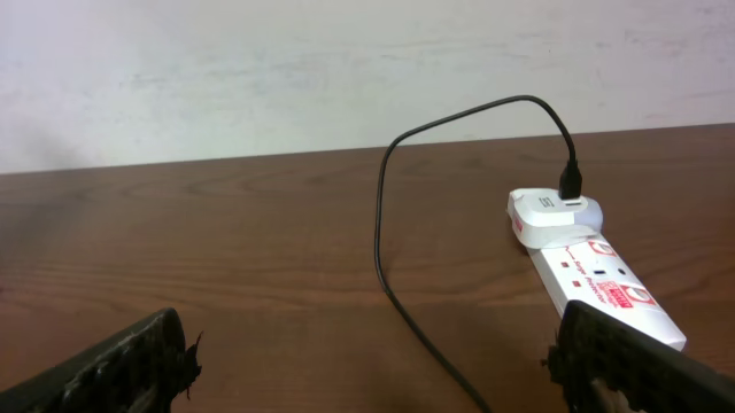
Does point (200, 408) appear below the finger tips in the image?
yes
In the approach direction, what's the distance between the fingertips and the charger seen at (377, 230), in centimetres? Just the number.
28.2
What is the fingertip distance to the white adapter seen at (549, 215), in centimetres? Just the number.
27.4
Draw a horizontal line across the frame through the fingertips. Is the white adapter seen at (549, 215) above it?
yes
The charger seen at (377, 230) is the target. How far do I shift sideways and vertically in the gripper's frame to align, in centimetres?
1.2 to the right; 12.0 down
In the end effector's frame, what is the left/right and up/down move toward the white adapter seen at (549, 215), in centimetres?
15.7 to the right; 6.9 down
